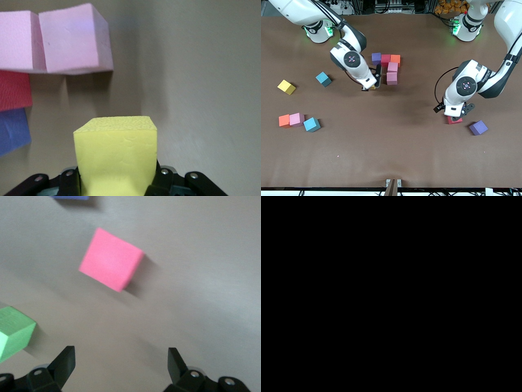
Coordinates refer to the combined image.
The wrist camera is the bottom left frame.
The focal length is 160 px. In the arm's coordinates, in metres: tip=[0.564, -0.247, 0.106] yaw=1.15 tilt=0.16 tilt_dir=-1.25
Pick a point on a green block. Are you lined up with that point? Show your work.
Green block: at (14, 333)
Where the gripper would land: (133, 319)
Error right in the picture ≈ -0.189 m
Error up in the picture ≈ -0.012 m
Picture right, in the arm's axes = (cos(yaw), sin(yaw)) = (cos(1.15), sin(1.15)) = (0.408, 0.913)
Picture up, in the arm's axes = (-sin(yaw), cos(yaw)) = (-0.913, 0.408)
Move = error right × picture right + error up × picture up = -0.189 × (0.408, 0.913) + (-0.012) × (-0.913, 0.408) = (-0.066, -0.177) m
Target = tip + move = (0.564, -0.247) + (-0.066, -0.177) = (0.498, -0.424) m
Length of the move = √((-0.066)² + (-0.177)²) = 0.189 m
Lined up (within 0.02 m)? 0.189 ≥ 0.02, so no
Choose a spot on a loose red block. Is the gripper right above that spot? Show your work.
Loose red block: at (111, 259)
Where the gripper would land: (133, 319)
Error right in the picture ≈ -0.019 m
Error up in the picture ≈ 0.100 m
Picture right, in the arm's axes = (cos(yaw), sin(yaw)) = (cos(1.15), sin(1.15)) = (0.408, 0.913)
Picture up, in the arm's axes = (-sin(yaw), cos(yaw)) = (-0.913, 0.408)
Move = error right × picture right + error up × picture up = -0.019 × (0.408, 0.913) + 0.100 × (-0.913, 0.408) = (-0.099, 0.023) m
Target = tip + move = (0.564, -0.247) + (-0.099, 0.023) = (0.465, -0.224) m
Length of the move = √((-0.099)² + 0.023²) = 0.102 m
Lined up (within 0.02 m)? 0.102 ≥ 0.02, so no
